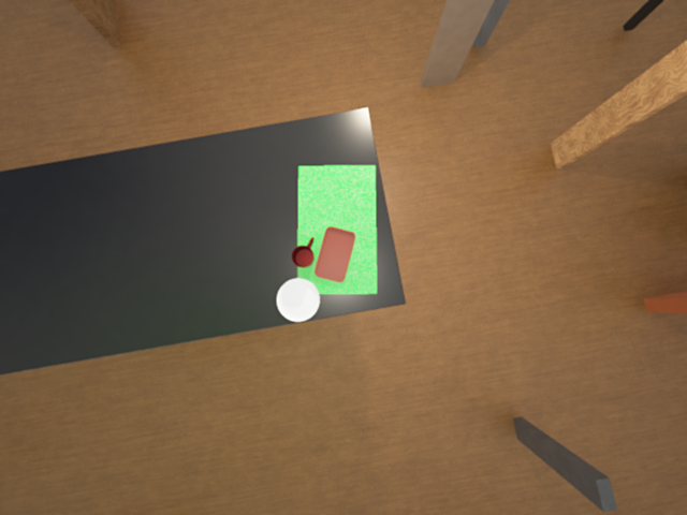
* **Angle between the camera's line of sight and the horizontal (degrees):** 84
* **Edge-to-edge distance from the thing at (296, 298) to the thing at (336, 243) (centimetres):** 2.7
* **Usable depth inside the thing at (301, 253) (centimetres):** 5.6
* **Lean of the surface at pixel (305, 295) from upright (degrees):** 90
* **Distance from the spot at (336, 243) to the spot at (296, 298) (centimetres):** 22.3
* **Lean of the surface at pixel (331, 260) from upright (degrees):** 90
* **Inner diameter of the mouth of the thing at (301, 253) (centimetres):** 6.8
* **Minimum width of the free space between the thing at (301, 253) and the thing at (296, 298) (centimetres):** 3.6
